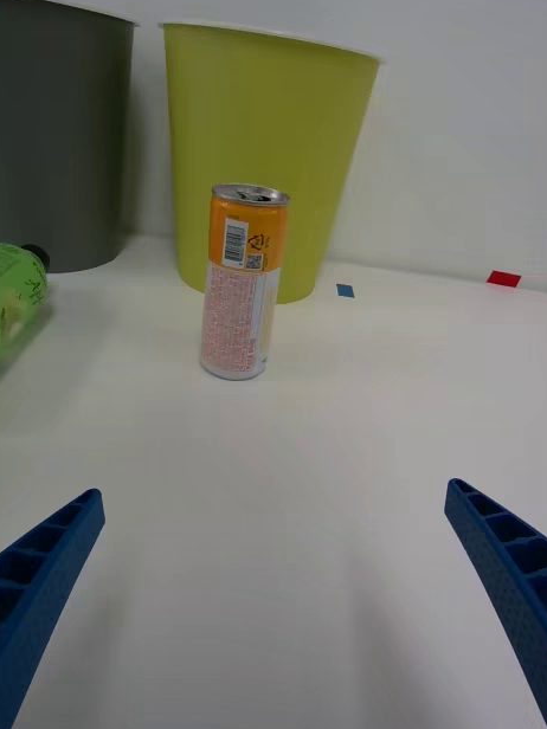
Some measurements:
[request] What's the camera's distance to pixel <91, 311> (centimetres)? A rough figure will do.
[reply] Approximately 42 cm
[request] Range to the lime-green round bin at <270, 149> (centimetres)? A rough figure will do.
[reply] Approximately 39 cm
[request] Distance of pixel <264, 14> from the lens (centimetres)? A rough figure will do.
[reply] Approximately 48 cm
